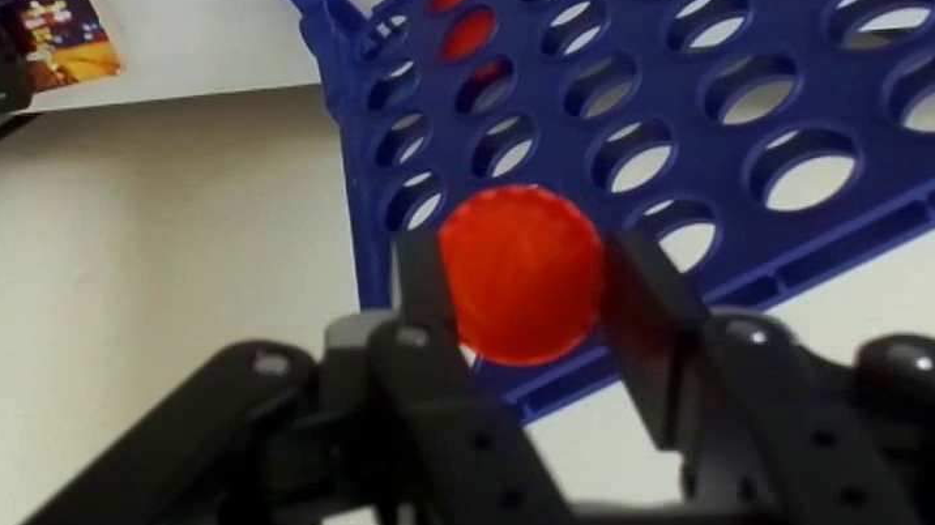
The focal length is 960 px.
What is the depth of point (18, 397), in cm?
41.0
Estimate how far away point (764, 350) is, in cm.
12.3
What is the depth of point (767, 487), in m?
0.093
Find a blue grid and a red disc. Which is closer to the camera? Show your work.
Blue grid: at (794, 22), depth ~ 25.0 cm
Red disc: at (517, 280), depth ~ 16.2 cm
Compare the depths: 16.2 < 25.0
Answer: red disc
